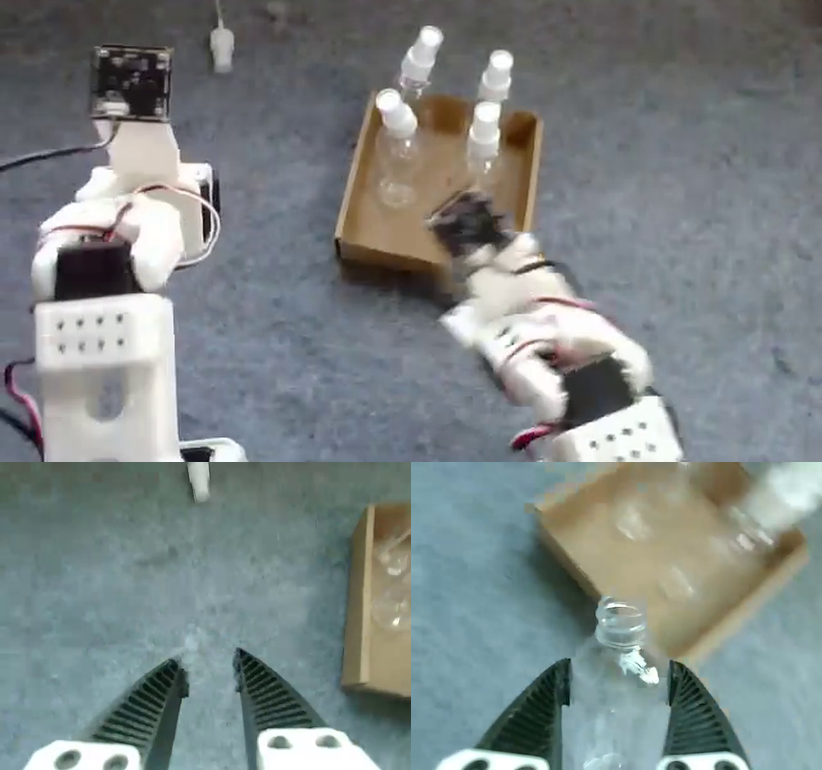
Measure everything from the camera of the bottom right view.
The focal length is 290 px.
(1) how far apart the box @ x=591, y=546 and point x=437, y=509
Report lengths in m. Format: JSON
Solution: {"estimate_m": 0.116}
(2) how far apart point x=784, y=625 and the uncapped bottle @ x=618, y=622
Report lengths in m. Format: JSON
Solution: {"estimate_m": 0.192}
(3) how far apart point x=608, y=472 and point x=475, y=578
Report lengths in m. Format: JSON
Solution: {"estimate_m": 0.125}
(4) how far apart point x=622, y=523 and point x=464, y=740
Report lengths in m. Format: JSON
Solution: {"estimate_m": 0.195}
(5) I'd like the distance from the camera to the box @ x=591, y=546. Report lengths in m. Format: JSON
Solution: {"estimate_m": 0.231}
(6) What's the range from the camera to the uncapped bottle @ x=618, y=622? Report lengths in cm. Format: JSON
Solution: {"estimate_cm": 12.8}
